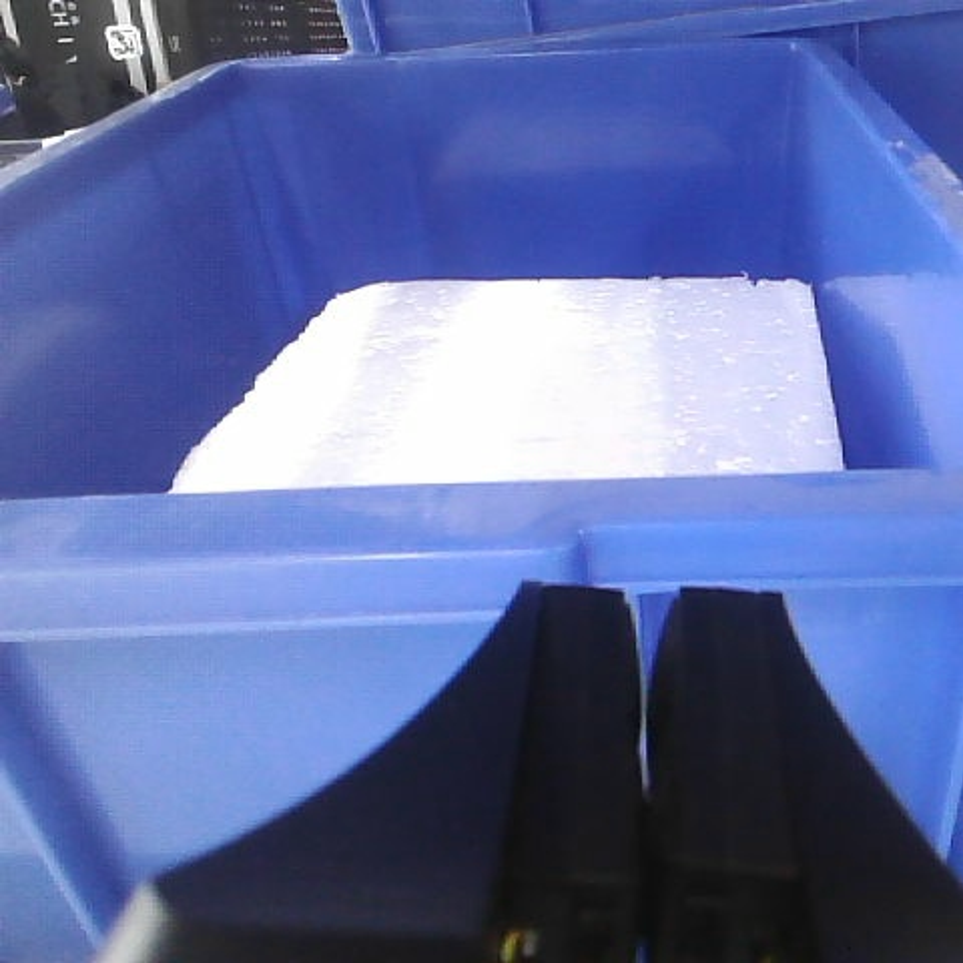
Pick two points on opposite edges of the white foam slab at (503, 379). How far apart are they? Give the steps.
Physical span: about 24.2 cm
Endpoints: (254, 388), (826, 369)
Span in the image = sqrt((826 - 254)^2 + (388 - 369)^2) = 572 px
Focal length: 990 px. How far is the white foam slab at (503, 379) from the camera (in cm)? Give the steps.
Distance = focal length * physical span / span in the image = 990 * 24.2 / 572 = 41.9 cm
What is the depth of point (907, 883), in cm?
7.0
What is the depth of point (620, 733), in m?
0.09
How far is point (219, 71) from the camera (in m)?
0.56
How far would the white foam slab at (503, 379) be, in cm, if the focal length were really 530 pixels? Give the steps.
Distance = focal length * physical span / span in the image = 530 * 24.2 / 572 = 22.4 cm
